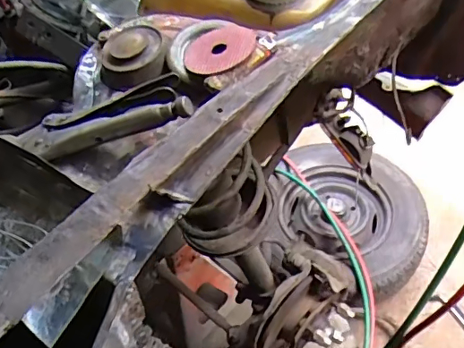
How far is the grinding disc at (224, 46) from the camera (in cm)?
47.4
